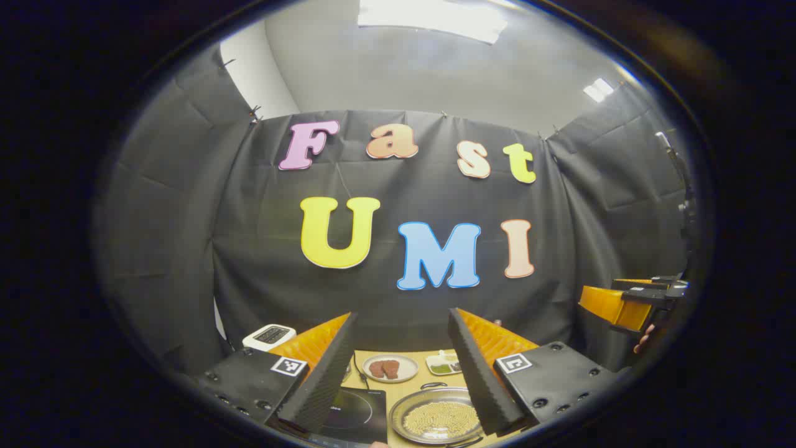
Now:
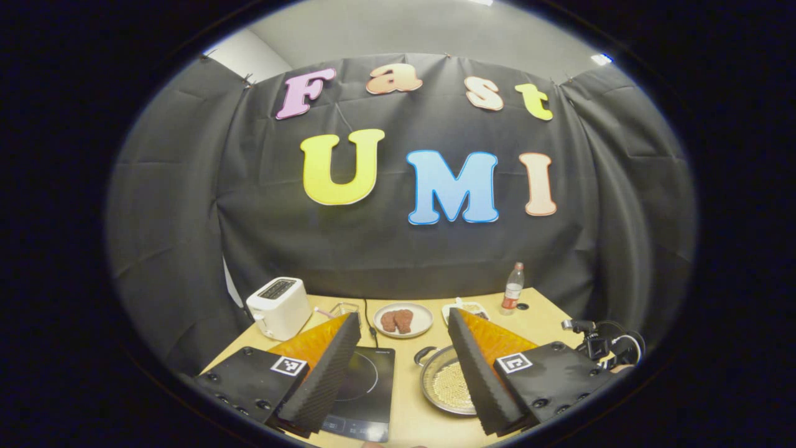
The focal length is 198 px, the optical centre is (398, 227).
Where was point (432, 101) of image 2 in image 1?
[425, 168]
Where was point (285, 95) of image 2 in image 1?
[290, 143]
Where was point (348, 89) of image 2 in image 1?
[349, 149]
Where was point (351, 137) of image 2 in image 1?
[348, 203]
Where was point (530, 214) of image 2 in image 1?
[508, 277]
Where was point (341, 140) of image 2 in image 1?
[340, 205]
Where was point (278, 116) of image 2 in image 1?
[281, 166]
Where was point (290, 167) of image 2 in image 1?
[289, 222]
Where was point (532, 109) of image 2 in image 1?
[517, 173]
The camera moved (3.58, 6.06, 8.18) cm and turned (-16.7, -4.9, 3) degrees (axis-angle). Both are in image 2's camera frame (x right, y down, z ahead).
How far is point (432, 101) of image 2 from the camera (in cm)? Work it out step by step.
In image 1: (425, 168)
Lens distortion: too large to triangulate
Depth by eye ≈ 71.6 cm
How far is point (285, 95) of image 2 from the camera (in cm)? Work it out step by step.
In image 1: (290, 143)
Lens distortion: too large to triangulate
Depth by eye ≈ 69.7 cm
